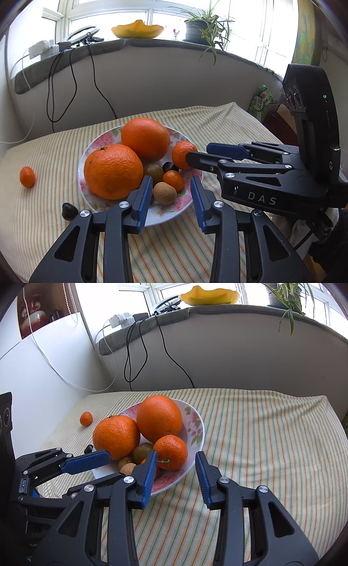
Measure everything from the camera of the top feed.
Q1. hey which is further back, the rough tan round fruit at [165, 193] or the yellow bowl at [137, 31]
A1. yellow bowl

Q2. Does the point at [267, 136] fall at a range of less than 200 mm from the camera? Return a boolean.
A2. false

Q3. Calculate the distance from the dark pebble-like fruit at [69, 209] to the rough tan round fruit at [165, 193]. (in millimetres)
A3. 129

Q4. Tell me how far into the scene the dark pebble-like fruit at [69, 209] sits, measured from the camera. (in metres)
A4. 0.119

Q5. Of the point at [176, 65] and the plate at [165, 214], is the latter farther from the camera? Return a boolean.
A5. false

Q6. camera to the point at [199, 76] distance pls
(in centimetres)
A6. 46.4

